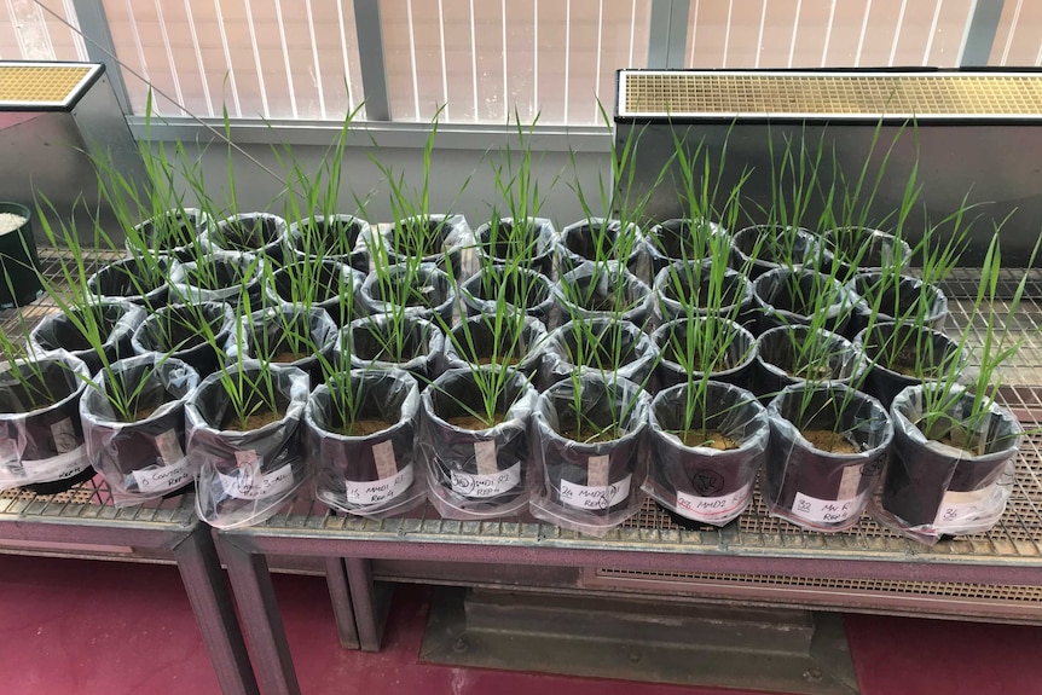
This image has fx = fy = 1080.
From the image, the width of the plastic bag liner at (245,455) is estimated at 0.17 m.
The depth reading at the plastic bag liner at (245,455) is 1.40 m.
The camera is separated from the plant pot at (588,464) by 1.39 m.
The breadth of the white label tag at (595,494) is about 0.09 m.
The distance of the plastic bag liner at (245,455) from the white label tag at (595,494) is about 0.46 m.
